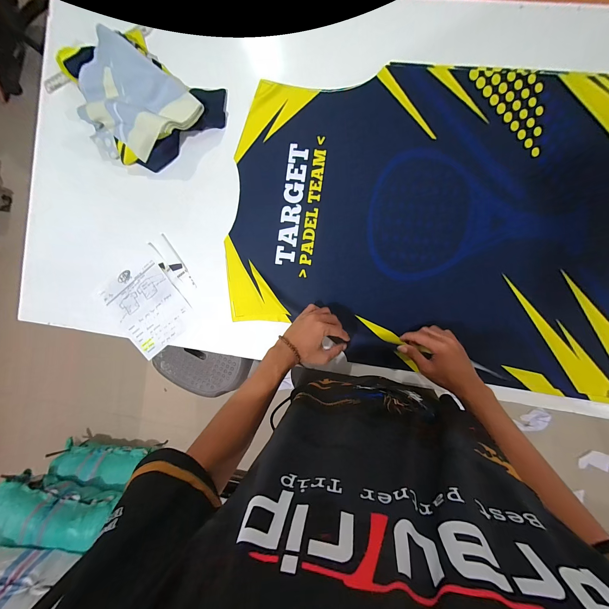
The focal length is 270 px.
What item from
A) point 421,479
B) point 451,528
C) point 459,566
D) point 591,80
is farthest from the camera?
point 591,80

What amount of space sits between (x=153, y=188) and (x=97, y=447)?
1.495 metres

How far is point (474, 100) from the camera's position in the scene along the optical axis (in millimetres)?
536

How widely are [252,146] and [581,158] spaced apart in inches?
25.36

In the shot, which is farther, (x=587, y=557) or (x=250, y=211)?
(x=250, y=211)

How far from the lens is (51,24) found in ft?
1.919

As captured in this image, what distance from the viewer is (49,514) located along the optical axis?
44.45 inches

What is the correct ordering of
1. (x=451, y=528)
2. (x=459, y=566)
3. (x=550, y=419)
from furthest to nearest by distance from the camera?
1. (x=550, y=419)
2. (x=451, y=528)
3. (x=459, y=566)

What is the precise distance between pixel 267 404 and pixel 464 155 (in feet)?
1.973

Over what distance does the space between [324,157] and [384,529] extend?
0.592 meters

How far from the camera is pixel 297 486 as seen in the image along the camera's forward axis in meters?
0.235

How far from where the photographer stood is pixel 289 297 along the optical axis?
1.890 feet

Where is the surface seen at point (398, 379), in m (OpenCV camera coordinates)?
(0.197, 0.157, 0.565)

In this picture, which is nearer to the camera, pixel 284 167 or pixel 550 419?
pixel 284 167

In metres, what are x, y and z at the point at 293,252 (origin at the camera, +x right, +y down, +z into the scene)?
(-0.024, -0.111, 0.573)

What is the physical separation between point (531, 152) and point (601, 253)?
233 mm

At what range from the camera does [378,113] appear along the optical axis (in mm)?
550

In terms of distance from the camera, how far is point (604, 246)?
51.2 centimetres

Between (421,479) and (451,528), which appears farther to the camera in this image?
(421,479)

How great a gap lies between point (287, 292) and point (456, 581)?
47.4 cm

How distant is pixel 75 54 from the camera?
55.8cm

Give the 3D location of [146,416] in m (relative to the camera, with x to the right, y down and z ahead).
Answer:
(-0.868, 0.618, 1.485)

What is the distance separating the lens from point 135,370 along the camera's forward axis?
1456mm
